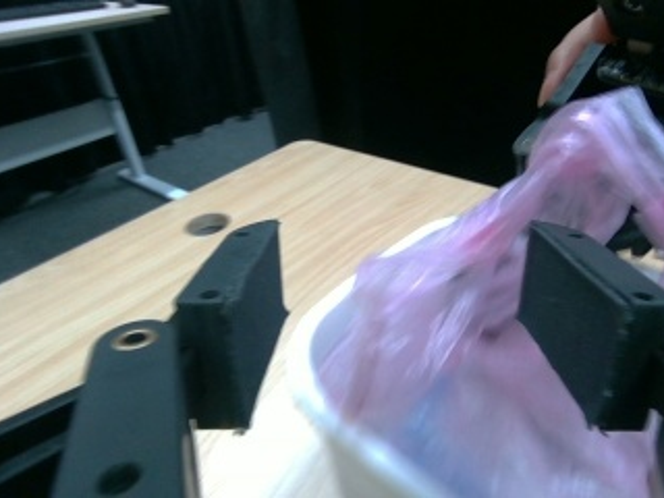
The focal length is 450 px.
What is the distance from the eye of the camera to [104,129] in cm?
202.9

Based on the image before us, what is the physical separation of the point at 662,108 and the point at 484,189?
404mm

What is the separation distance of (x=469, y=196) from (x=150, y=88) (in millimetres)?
2154

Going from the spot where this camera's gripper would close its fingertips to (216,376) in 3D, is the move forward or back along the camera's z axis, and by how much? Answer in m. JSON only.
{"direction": "back", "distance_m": 0.032}

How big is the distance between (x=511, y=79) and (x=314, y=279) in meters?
0.765

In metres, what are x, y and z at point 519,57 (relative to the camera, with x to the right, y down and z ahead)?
(0.393, -0.401, 0.908)

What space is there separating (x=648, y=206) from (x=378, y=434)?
0.335ft

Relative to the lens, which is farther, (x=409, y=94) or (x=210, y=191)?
(x=409, y=94)

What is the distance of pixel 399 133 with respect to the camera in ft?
4.173

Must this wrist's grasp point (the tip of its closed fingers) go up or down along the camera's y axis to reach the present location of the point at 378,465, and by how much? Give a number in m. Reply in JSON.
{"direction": "down", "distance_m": 0.054}

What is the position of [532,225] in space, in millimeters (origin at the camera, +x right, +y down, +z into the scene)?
(46, -5, 99)

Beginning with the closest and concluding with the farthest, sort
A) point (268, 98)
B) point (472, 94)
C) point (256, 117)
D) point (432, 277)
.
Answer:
point (432, 277)
point (472, 94)
point (268, 98)
point (256, 117)

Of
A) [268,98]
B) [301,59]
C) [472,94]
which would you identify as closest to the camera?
[472,94]

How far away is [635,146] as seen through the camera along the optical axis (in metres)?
0.124

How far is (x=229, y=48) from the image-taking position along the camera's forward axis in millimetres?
2541

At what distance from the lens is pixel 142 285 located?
0.444 m

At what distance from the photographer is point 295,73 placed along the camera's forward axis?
1434mm

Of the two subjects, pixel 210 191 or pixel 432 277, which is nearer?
pixel 432 277

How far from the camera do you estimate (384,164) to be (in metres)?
0.622

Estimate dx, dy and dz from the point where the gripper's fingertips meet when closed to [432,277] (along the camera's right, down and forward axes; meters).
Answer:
(0.011, 0.006, 0.018)

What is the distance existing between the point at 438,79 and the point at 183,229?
81.6 cm

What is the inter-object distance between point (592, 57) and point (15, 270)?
6.343 feet

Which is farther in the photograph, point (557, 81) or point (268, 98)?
point (268, 98)

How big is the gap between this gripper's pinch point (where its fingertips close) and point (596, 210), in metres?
0.069

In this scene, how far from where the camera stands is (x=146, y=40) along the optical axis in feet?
7.149

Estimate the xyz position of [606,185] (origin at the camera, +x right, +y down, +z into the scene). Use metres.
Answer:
(0.083, -0.019, 0.129)

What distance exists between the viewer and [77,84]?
1.957 m
